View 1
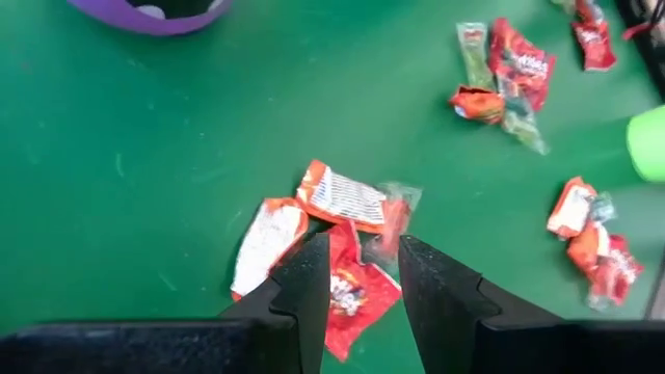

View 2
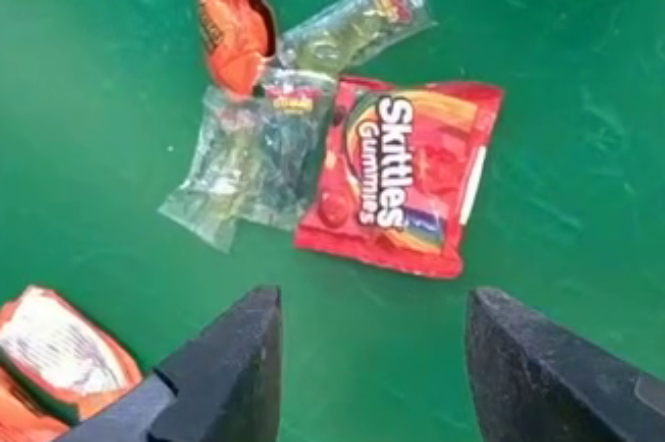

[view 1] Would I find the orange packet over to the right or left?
right

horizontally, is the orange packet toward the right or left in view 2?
left

